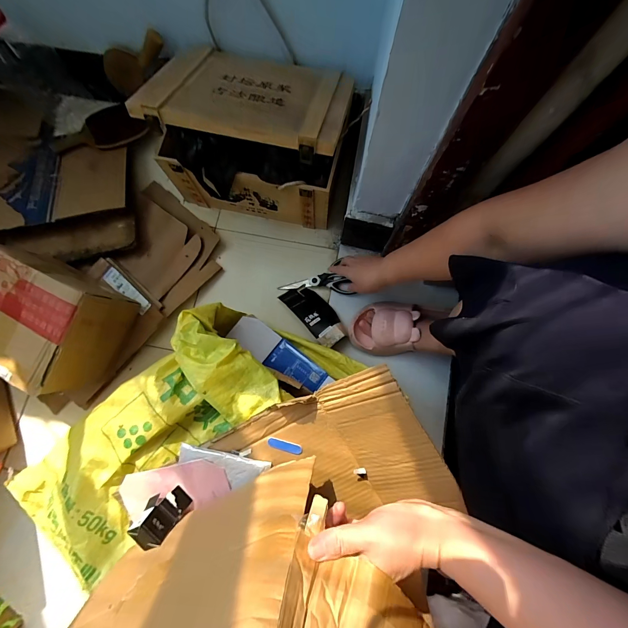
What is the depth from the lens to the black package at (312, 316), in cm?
66.2
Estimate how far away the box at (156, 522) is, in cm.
41.6
